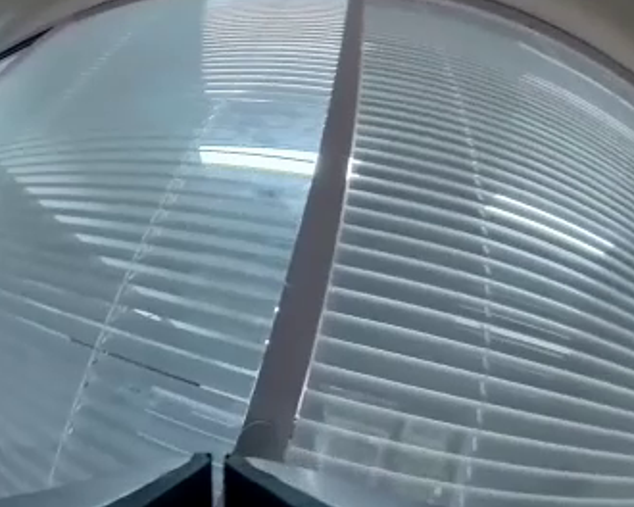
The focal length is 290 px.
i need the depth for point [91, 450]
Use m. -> 0.143 meters
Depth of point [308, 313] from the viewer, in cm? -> 20.3 centimeters
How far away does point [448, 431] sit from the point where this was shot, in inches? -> 7.1 inches
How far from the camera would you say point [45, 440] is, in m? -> 0.137 meters
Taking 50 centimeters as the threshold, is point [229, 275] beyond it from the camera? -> Nope
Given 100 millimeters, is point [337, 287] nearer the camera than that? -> Nope
